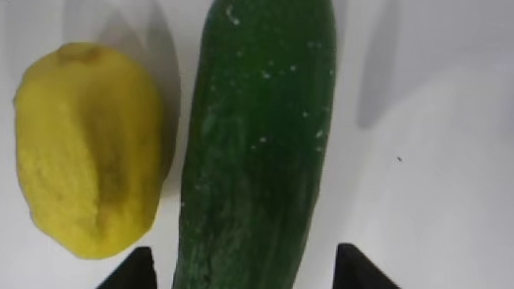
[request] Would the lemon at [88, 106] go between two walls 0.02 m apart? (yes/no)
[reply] No.
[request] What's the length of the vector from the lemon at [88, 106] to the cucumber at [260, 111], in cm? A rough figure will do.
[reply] About 6 cm.
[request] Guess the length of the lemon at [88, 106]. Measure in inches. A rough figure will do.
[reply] About 3 in.
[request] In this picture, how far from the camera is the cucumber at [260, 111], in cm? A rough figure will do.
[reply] About 14 cm.
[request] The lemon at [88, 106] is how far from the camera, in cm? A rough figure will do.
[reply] About 16 cm.
